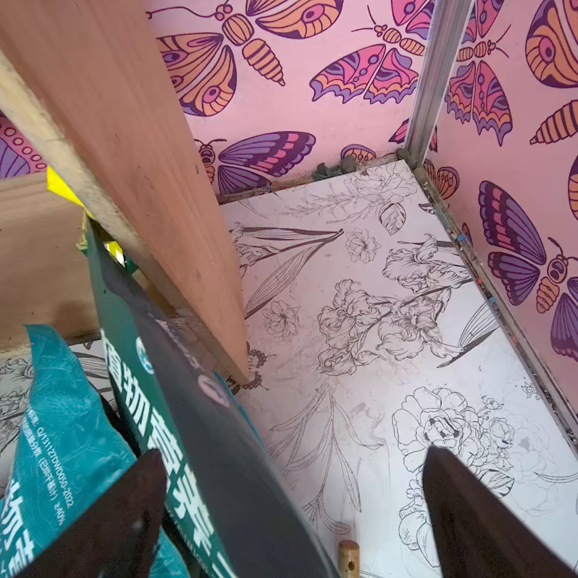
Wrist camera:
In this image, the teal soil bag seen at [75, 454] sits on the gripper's left.
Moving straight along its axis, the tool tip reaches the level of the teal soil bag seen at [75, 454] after 3 in.
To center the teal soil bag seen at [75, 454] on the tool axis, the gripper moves 6 in to the left and 4 in down.
